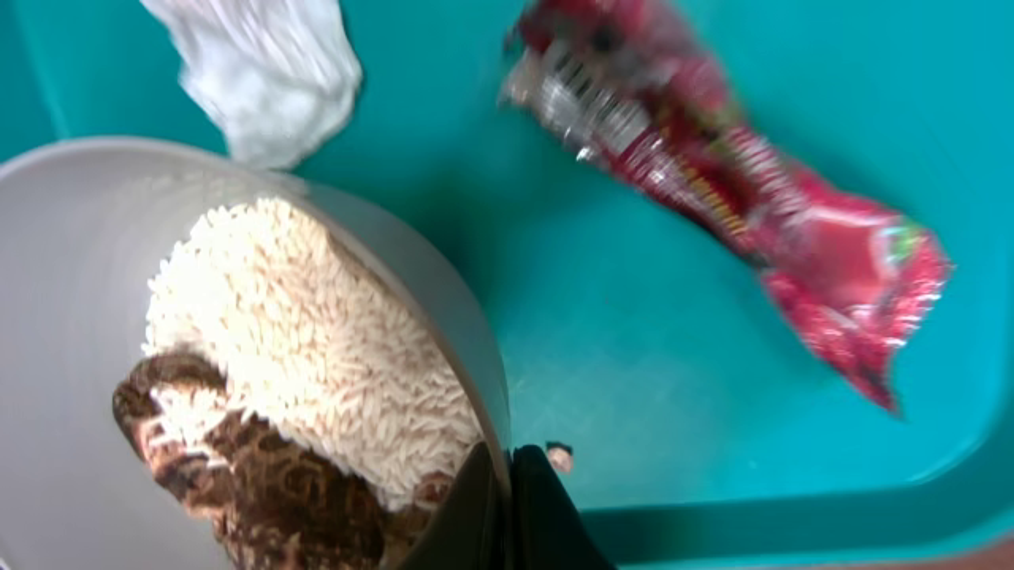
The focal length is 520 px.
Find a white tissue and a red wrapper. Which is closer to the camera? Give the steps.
White tissue: pixel (273, 72), depth ≈ 13.3 cm
Red wrapper: pixel (797, 224), depth ≈ 10.5 cm
Comparison: 10.5 < 13.3
Closer to the camera: red wrapper
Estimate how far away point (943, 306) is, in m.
0.148
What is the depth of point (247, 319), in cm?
11.8
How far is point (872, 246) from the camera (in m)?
0.131
